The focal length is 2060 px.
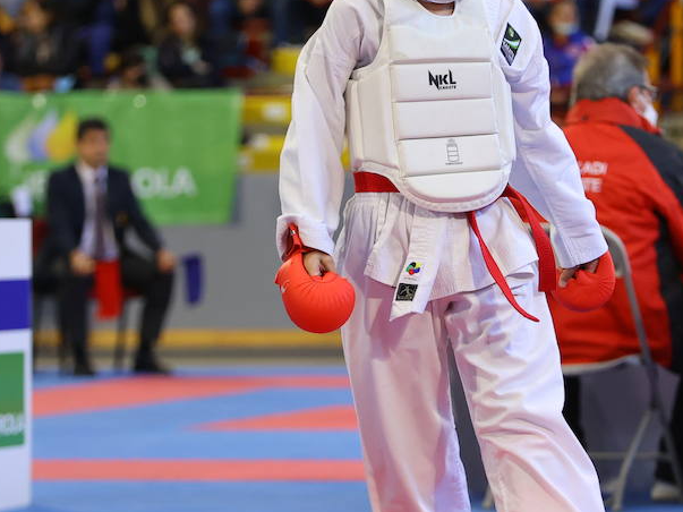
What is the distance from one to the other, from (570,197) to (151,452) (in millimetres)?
5014

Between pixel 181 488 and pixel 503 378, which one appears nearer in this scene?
pixel 503 378

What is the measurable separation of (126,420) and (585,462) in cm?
655

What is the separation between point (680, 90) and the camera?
13806mm

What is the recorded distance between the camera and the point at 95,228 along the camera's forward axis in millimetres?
14104

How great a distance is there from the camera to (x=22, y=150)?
1536 cm

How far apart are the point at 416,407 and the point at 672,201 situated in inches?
109

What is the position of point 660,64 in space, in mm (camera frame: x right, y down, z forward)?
(2376, -1428, 15178)

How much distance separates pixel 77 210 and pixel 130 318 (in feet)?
4.94

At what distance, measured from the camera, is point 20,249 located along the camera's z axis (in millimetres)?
7814

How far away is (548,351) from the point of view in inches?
191

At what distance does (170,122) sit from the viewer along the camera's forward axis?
15130 mm

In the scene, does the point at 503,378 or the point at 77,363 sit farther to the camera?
the point at 77,363

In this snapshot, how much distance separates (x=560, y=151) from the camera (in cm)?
493

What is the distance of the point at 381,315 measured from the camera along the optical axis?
190 inches

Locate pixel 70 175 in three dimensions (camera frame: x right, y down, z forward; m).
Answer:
(-1.84, -0.55, 14.10)

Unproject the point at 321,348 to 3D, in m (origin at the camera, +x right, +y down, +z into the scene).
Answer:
(-0.14, 0.66, 14.71)

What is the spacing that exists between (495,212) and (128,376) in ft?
30.4

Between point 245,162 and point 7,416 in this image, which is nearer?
point 7,416

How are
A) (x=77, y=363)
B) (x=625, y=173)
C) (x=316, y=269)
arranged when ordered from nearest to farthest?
(x=316, y=269), (x=625, y=173), (x=77, y=363)

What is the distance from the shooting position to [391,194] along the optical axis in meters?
4.81

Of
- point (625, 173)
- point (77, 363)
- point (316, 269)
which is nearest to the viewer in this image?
point (316, 269)

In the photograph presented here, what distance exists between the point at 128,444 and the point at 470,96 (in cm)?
548
